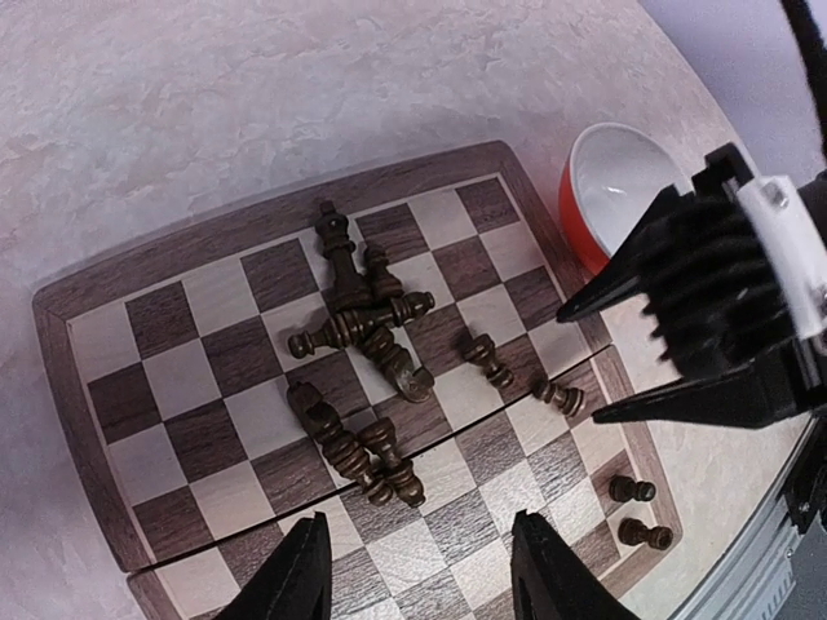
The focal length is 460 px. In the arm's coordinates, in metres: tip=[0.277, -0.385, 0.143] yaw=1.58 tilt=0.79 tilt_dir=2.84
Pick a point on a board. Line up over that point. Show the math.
Board: pixel (427, 562)
Spot straight below the gripper: (349, 489)
Gap right in the picture ~ 0.037 m
Gap up in the picture ~ -0.037 m
Picture right, in the arm's axes = (cos(yaw), sin(yaw)) = (cos(1.58), sin(1.58)) = (-0.009, 1.000)
Picture up, in the arm's axes = (-sin(yaw), cos(yaw)) = (-1.000, -0.009)
Move = gap right * picture right + gap up * picture up = 0.037 * (-0.009, 1.000) + (-0.037) * (-1.000, -0.009) = (0.037, 0.037) m
New position = tip + move = (0.277, -0.385) + (0.037, 0.037) = (0.314, -0.348) m
Distance to move = sqrt(0.037**2 + 0.037**2) = 0.052 m
Lined up before moving (within 0.02 m)? 0.052 >= 0.02, so no
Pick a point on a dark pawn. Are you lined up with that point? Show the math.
Dark pawn: pixel (377, 438)
Spot straight below the gripper: (349, 489)
Gap right in the picture ~ 0.010 m
Gap up in the picture ~ 0.024 m
Picture right, in the arm's axes = (cos(yaw), sin(yaw)) = (cos(1.58), sin(1.58)) = (-0.009, 1.000)
Picture up, in the arm's axes = (-sin(yaw), cos(yaw)) = (-1.000, -0.009)
Move = gap right * picture right + gap up * picture up = 0.010 * (-0.009, 1.000) + 0.024 * (-1.000, -0.009) = (-0.024, 0.010) m
New position = tip + move = (0.277, -0.385) + (-0.024, 0.010) = (0.253, -0.375) m
Distance to move = sqrt((-0.024)**2 + 0.010**2) = 0.026 m
Lined up (within 0.02 m)? 0.026 >= 0.02, so no
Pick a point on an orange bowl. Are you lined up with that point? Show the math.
Orange bowl: pixel (615, 171)
Spot straight below the gripper: (349, 489)
Gap right in the picture ~ 0.175 m
Gap up in the picture ~ 0.192 m
Picture right, in the arm's axes = (cos(yaw), sin(yaw)) = (cos(1.58), sin(1.58)) = (-0.009, 1.000)
Picture up, in the arm's axes = (-sin(yaw), cos(yaw)) = (-1.000, -0.009)
Move = gap right * picture right + gap up * picture up = 0.175 * (-0.009, 1.000) + 0.192 * (-1.000, -0.009) = (-0.194, 0.173) m
New position = tip + move = (0.277, -0.385) + (-0.194, 0.173) = (0.083, -0.212) m
Distance to move = sqrt((-0.194)**2 + 0.173**2) = 0.260 m
Lined up (within 0.02 m)? 0.260 >= 0.02, so no
